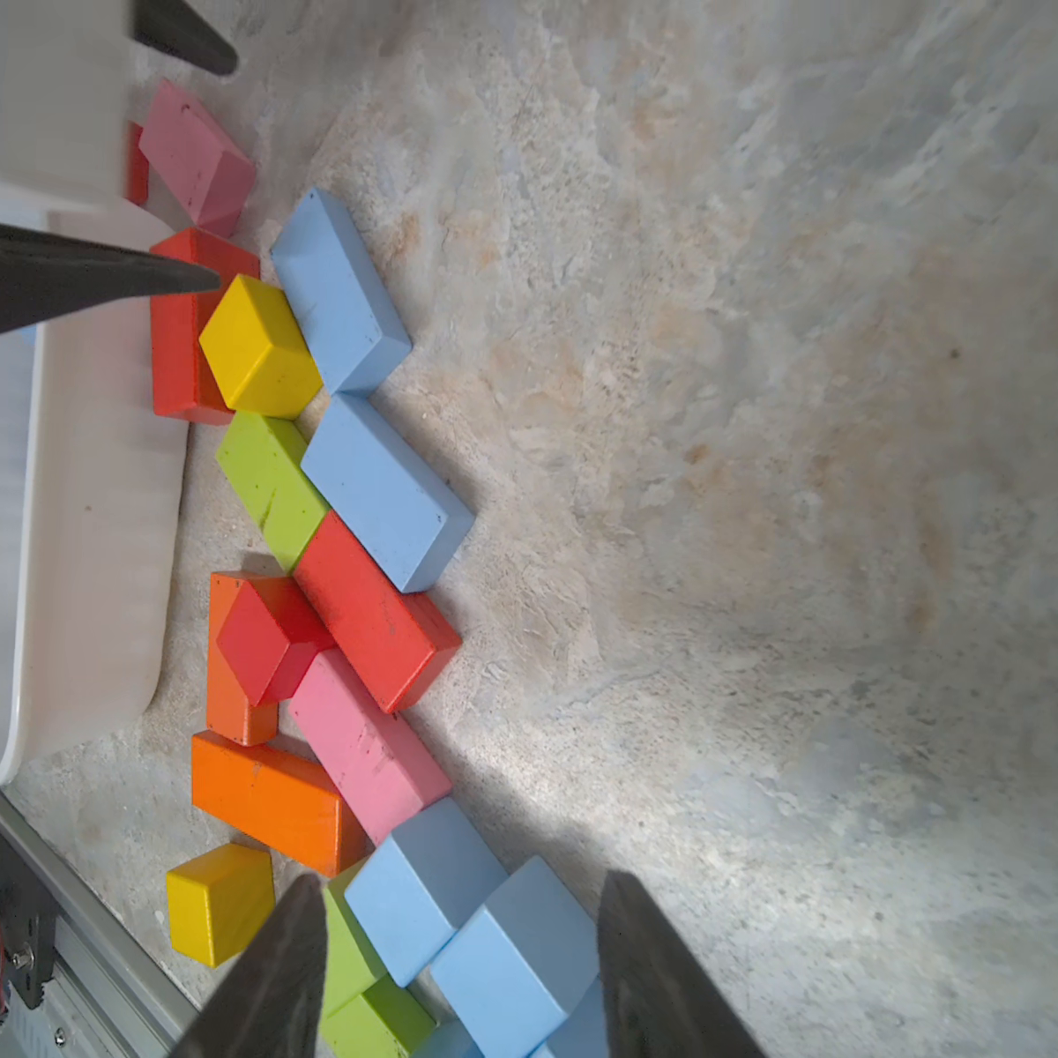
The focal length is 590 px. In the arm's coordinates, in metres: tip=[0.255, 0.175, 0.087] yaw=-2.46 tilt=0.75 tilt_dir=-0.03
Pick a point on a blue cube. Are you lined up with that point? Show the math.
Blue cube: pixel (426, 879)
Where the gripper would land if it went straight down: (633, 765)
Offset right in the image ≈ -0.048 m
Offset up in the image ≈ -0.032 m
Image right, in the arm's axes = (cos(yaw), sin(yaw)) = (cos(-2.46), sin(-2.46)) = (-0.777, -0.630)
Image up, in the arm's axes = (-sin(yaw), cos(yaw)) = (0.630, -0.777)
Move = offset right * image right + offset up * image up = -0.048 * (-0.777, -0.630) + (-0.032) * (0.630, -0.777) = (0.017, 0.055) m
Goal = tip + move = (0.255, 0.175) + (0.017, 0.055) = (0.272, 0.230) m
Length of the move = sqrt(0.017^2 + 0.055^2) = 0.058 m
Lined up (within 0.02 m)? 0.058 >= 0.02, so no
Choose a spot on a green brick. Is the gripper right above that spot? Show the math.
Green brick: pixel (384, 1023)
Where the gripper would land if it went straight down: (633, 765)
Offset right in the image ≈ -0.068 m
Offset up in the image ≈ -0.081 m
Image right, in the arm's axes = (cos(yaw), sin(yaw)) = (cos(-2.46), sin(-2.46)) = (-0.777, -0.630)
Image up, in the arm's axes = (-sin(yaw), cos(yaw)) = (0.630, -0.777)
Move = offset right * image right + offset up * image up = -0.068 * (-0.777, -0.630) + (-0.081) * (0.630, -0.777) = (0.002, 0.106) m
Goal = tip + move = (0.255, 0.175) + (0.002, 0.106) = (0.257, 0.281) m
Length of the move = sqrt(0.002^2 + 0.106^2) = 0.106 m
Lined up (within 0.02 m)? 0.106 >= 0.02, so no
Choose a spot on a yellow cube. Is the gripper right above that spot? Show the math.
Yellow cube: pixel (261, 361)
Where the gripper would land if it went straight down: (633, 765)
Offset right in the image ≈ -0.114 m
Offset up in the image ≈ 0.110 m
Image right, in the arm's axes = (cos(yaw), sin(yaw)) = (cos(-2.46), sin(-2.46)) = (-0.777, -0.630)
Image up, in the arm's axes = (-sin(yaw), cos(yaw)) = (0.630, -0.777)
Move = offset right * image right + offset up * image up = -0.114 * (-0.777, -0.630) + 0.110 * (0.630, -0.777) = (0.158, -0.014) m
Goal = tip + move = (0.255, 0.175) + (0.158, -0.014) = (0.413, 0.161) m
Length of the move = sqrt(0.158^2 + (-0.014)^2) = 0.159 m
Lined up (within 0.02 m)? 0.159 >= 0.02, so no
